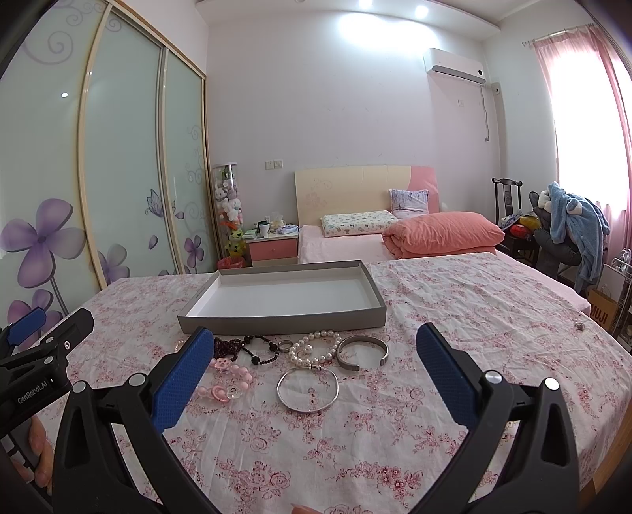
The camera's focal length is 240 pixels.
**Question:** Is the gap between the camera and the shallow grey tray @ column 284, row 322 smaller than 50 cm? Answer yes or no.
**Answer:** Yes

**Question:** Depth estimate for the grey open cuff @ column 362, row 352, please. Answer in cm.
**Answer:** Approximately 29 cm

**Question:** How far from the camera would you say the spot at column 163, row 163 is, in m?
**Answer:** Approximately 1.37 m

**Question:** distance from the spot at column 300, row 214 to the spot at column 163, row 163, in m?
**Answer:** Approximately 1.34 m

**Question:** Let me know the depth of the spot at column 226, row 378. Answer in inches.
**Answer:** Approximately 10 in

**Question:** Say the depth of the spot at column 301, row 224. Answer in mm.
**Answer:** Approximately 2336 mm

